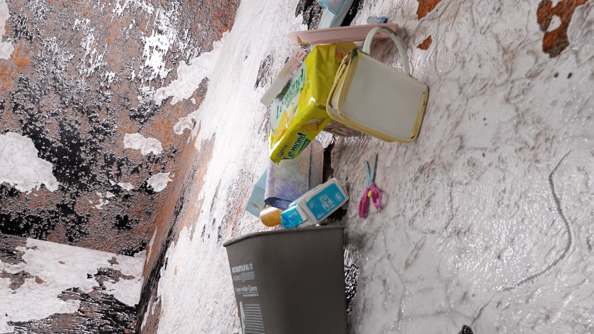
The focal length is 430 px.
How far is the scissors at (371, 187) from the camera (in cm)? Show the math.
Edge pixels: (374, 153), (366, 215)
Actual size parallel to the image plane: about 12.0 cm
Size in the image = sqrt((374 - 366)^2 + (215 - 153)^2) = 63 px
Depth = focal length * actual size / size in the image = 430 * 12.0 / 63 = 81.9 cm
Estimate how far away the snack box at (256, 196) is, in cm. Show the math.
Edge pixels: (266, 170), (248, 212)
Actual size parallel to the image plane: about 12.6 cm
Size in the image = sqrt((266 - 248)^2 + (212 - 170)^2) = 46 px
Depth = focal length * actual size / size in the image = 430 * 12.6 / 46 = 117.8 cm
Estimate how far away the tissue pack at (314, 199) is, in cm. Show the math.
Edge pixels: (282, 226), (341, 183)
Actual size parallel to the image plane: about 15.1 cm
Size in the image = sqrt((341 - 282)^2 + (226 - 183)^2) = 73 px
Depth = focal length * actual size / size in the image = 430 * 15.1 / 73 = 88.9 cm
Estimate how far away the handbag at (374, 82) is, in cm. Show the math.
Edge pixels: (392, 30), (354, 129)
Actual size parallel to the image plane: about 18.2 cm
Size in the image = sqrt((392 - 354)^2 + (129 - 30)^2) = 106 px
Depth = focal length * actual size / size in the image = 430 * 18.2 / 106 = 73.8 cm
